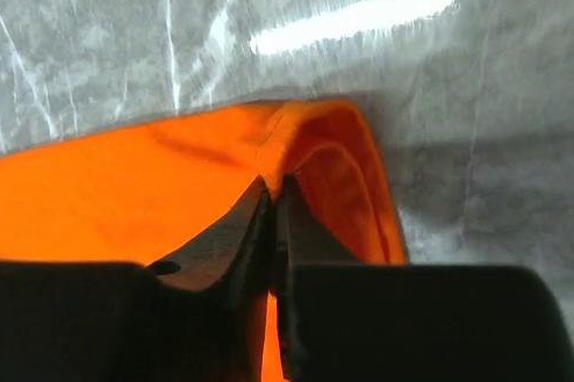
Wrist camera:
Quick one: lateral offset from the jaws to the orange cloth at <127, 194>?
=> left by 3.0 inches
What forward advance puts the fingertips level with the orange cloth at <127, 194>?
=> around 1.4 inches
